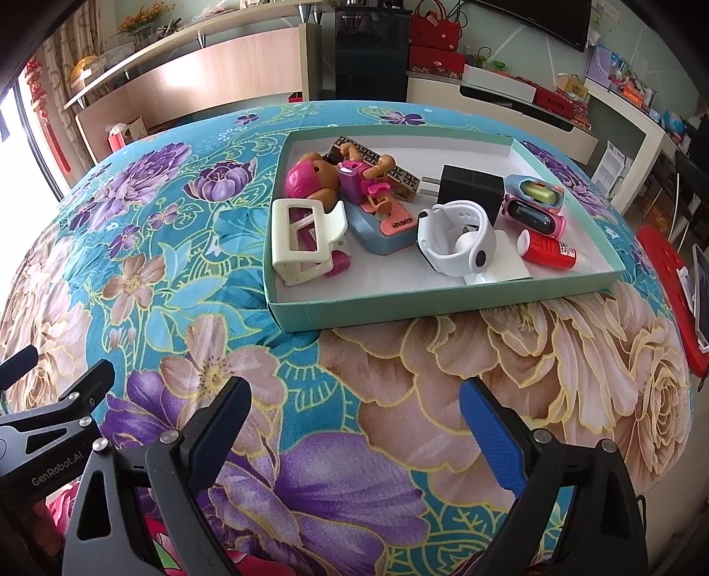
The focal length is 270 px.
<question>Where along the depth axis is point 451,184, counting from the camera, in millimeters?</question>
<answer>181</answer>
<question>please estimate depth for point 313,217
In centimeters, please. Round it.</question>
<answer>17</answer>
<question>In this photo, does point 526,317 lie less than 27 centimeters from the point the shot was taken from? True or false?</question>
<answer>True.</answer>
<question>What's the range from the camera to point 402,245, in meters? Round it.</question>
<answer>0.18</answer>
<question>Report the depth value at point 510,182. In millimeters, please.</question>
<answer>178</answer>
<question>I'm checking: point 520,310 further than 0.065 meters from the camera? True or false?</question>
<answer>True.</answer>
